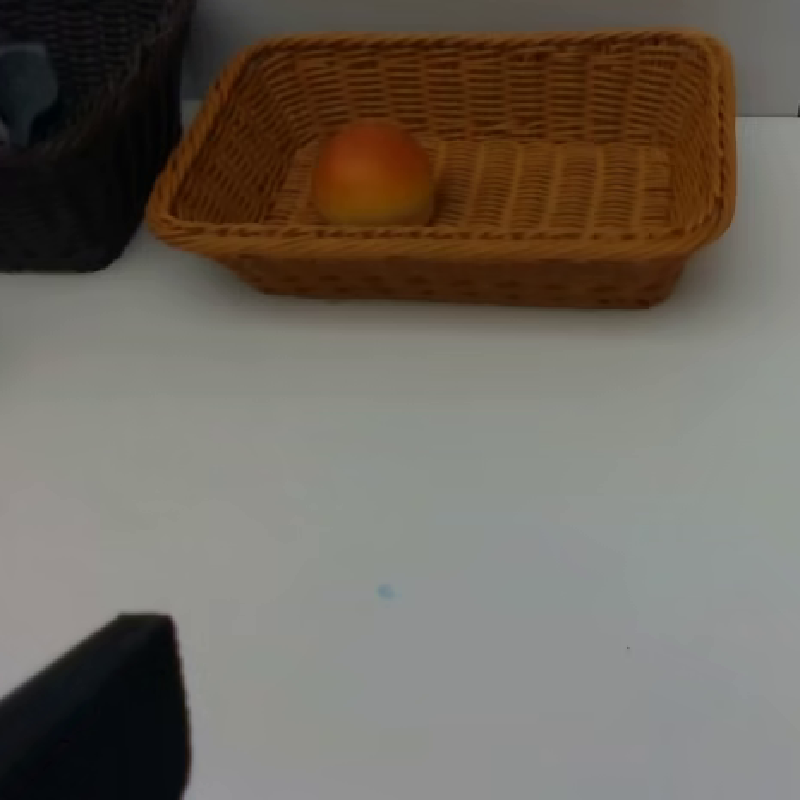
the light basket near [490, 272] left or right of hand	left
the light basket along-axis offset from fingertips	42.1 cm
